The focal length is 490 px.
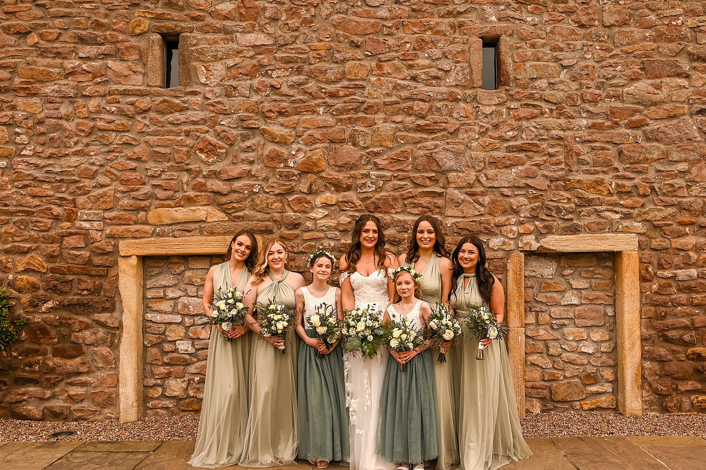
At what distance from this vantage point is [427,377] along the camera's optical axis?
4.05 meters

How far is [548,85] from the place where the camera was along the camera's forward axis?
555 centimetres

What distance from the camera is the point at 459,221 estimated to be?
5.45m

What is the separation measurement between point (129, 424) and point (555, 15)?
649 cm

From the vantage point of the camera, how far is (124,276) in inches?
212

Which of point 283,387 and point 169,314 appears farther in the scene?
point 169,314

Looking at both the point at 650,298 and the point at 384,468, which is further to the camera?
the point at 650,298

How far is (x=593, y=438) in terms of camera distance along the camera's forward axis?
16.0ft

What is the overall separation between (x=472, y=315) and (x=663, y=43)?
4.05 metres

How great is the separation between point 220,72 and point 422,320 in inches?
139

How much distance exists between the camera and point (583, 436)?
4.93 metres

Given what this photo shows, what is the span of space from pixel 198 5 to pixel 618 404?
6448mm

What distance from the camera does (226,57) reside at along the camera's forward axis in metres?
5.50

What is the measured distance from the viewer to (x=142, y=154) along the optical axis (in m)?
5.45

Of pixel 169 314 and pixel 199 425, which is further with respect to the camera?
pixel 169 314

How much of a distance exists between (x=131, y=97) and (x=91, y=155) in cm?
79

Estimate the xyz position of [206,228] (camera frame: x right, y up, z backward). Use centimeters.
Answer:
(-161, 7, -542)

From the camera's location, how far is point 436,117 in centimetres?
551

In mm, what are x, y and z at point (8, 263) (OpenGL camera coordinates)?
(-3813, -314, -5438)

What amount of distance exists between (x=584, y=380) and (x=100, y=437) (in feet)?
17.0

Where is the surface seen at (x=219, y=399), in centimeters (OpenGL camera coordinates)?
(-117, -144, -432)
